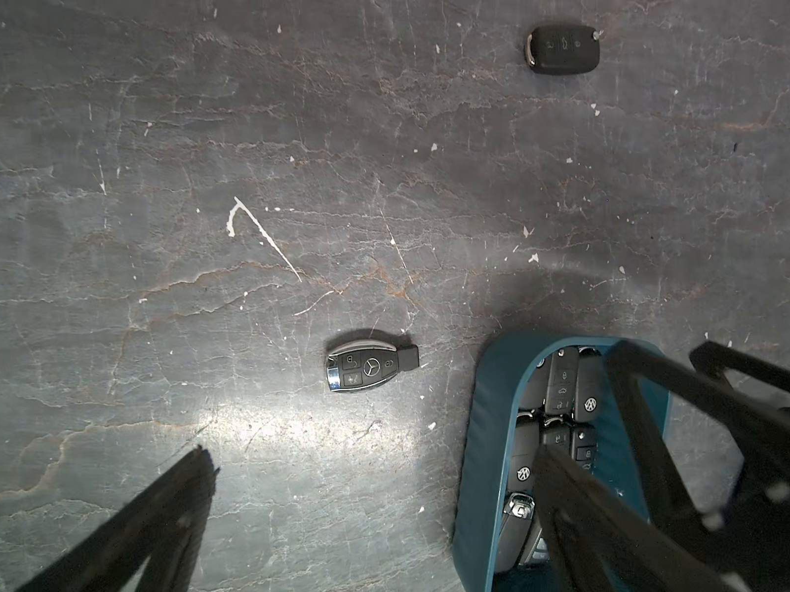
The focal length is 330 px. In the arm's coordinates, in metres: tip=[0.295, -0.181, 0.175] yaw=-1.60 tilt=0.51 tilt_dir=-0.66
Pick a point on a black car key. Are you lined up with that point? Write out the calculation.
Black car key: at (563, 48)
Where the gripper would land: (305, 341)
Error right in the picture ≈ 0.209 m
Error up in the picture ≈ 0.219 m
Picture right, in the arm's axes = (cos(yaw), sin(yaw)) = (cos(-1.60), sin(-1.60)) = (-0.029, -1.000)
Picture up, in the arm's axes = (-sin(yaw), cos(yaw)) = (1.000, -0.029)
Move = error right × picture right + error up × picture up = 0.209 × (-0.029, -1.000) + 0.219 × (1.000, -0.029) = (0.213, -0.215) m
New position = tip + move = (0.295, -0.181) + (0.213, -0.215) = (0.508, -0.396) m
Length of the move = √(0.213² + (-0.215)²) = 0.303 m
Lined up (within 0.02 m)? 0.303 ≥ 0.02, so no
